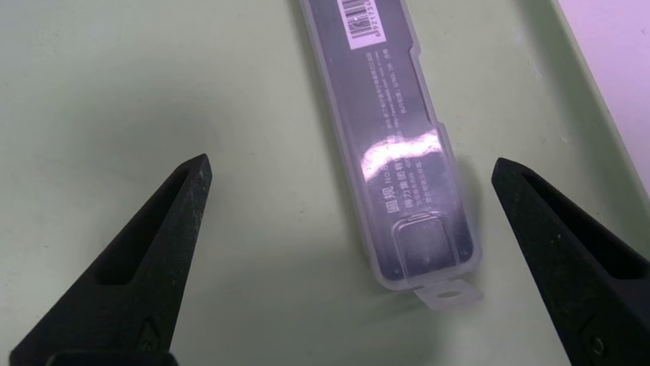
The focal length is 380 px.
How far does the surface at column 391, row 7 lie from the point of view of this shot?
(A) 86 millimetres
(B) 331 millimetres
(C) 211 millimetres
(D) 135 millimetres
(D) 135 millimetres
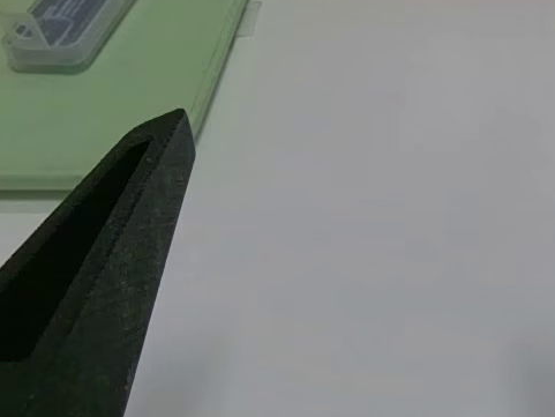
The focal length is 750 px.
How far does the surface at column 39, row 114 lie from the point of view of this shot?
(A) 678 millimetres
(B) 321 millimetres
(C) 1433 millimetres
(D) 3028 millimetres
(B) 321 millimetres
